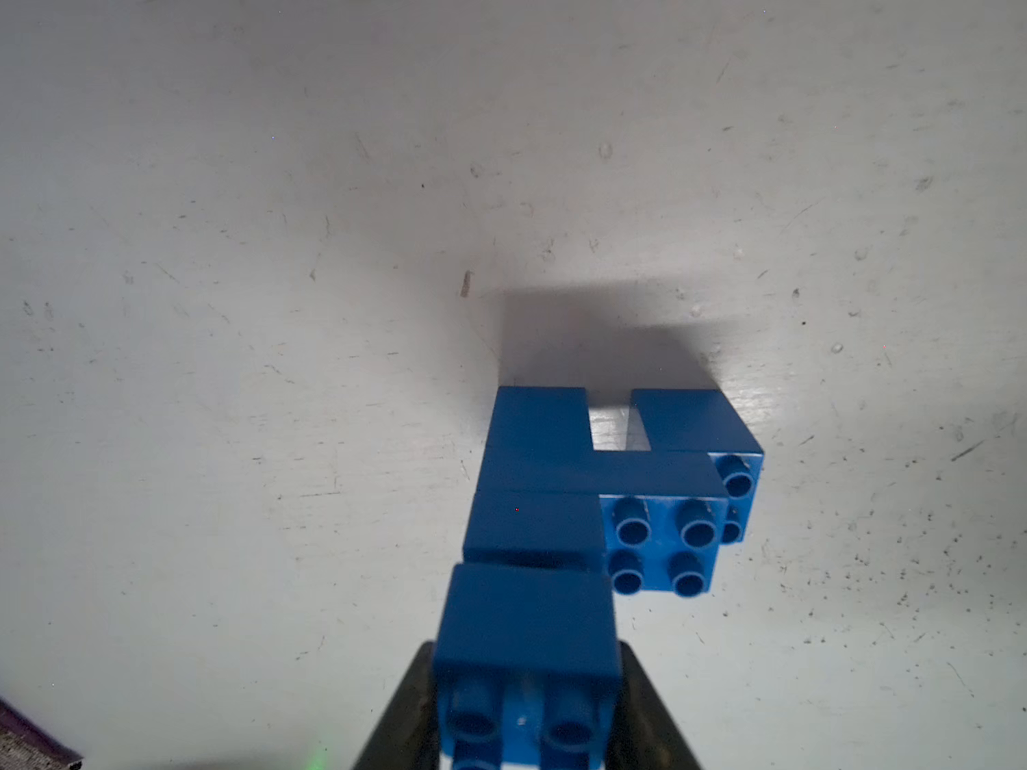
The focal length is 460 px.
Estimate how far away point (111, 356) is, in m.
0.171
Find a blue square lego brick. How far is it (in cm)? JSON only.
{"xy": [526, 654], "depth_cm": 7.7}
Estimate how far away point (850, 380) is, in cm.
15.8
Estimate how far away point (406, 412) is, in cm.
17.3
